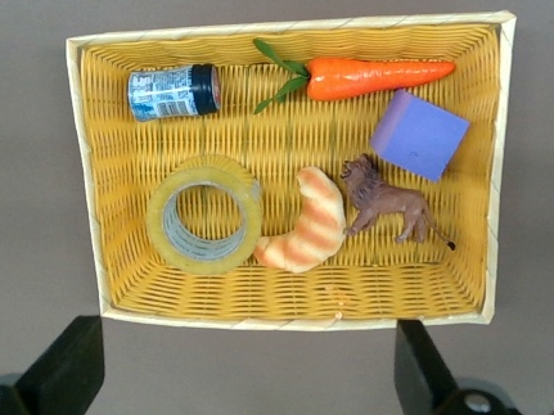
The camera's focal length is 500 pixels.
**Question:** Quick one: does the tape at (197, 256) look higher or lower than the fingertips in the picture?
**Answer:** higher

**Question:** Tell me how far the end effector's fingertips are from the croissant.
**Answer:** approximately 34 cm

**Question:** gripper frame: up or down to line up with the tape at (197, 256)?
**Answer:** down

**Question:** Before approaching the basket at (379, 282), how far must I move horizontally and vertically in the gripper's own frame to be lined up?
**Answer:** right by 11 cm, down by 12 cm

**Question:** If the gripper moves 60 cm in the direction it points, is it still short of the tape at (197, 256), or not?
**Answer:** no

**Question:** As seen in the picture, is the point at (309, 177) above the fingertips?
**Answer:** yes

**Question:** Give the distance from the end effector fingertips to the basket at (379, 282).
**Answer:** approximately 38 cm

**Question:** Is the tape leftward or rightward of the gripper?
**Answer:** left

